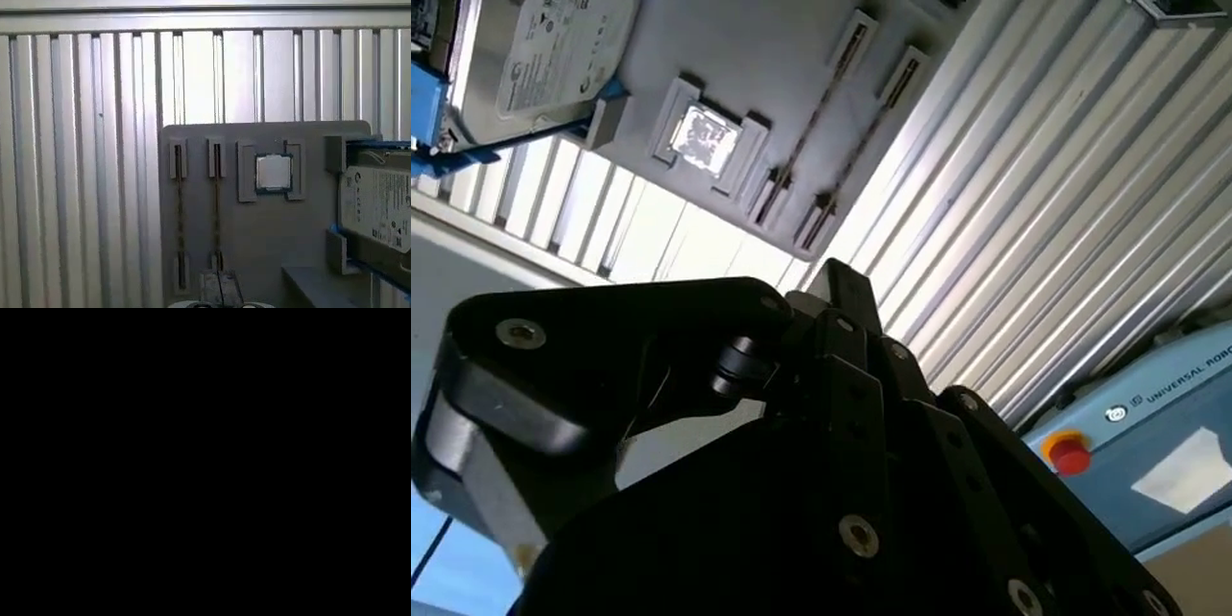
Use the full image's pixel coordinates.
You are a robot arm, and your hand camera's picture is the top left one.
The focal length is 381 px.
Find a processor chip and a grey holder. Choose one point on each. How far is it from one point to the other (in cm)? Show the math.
Processor chip: pixel (270, 175), depth ≈ 35.9 cm
Grey holder: pixel (309, 145), depth ≈ 37.0 cm
Gap across the image ≈ 5.0 cm
Depth gap = 37.0 − 35.9 = 1.1 cm
Total distance = √(gap across the image² + depth gap²) = √(5.0² + 1.1²) = 5.1 cm
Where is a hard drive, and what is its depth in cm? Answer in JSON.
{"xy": [400, 222], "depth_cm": 27.1}
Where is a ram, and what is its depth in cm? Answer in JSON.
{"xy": [217, 208], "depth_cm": 36.6}
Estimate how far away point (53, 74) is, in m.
0.37
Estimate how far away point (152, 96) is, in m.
0.37
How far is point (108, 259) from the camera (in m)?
0.38
